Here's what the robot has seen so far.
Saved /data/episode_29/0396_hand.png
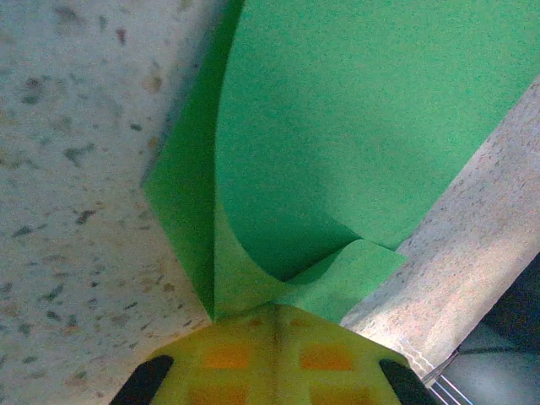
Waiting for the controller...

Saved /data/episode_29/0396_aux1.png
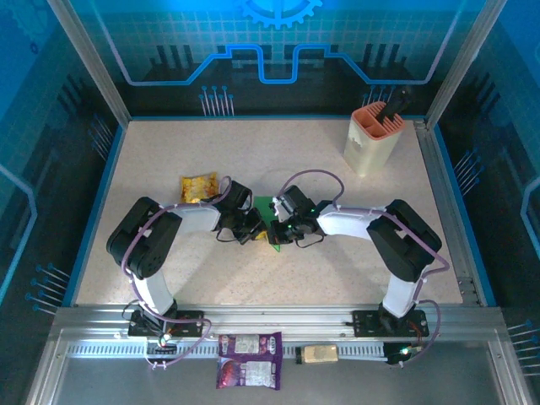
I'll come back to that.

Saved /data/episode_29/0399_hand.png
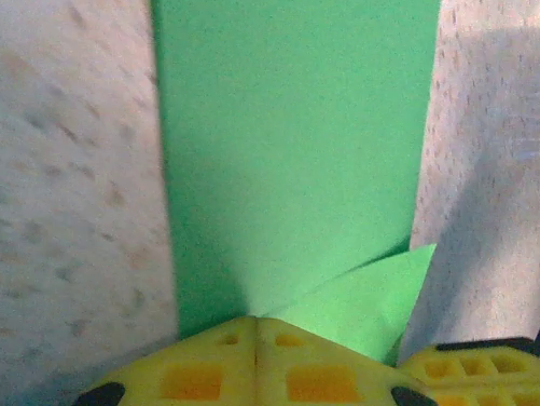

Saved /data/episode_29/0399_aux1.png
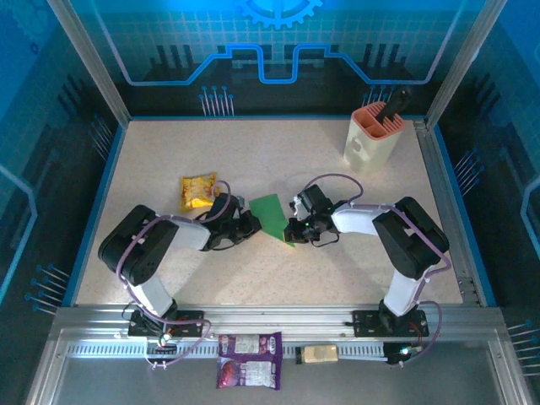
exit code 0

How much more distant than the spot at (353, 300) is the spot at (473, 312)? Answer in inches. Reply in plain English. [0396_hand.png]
I'd say 10.8 in.
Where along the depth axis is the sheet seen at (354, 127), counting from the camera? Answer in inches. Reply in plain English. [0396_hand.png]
Looks like 2.8 in.
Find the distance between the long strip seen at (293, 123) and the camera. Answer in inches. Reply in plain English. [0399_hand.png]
I'd estimate 3.8 in.
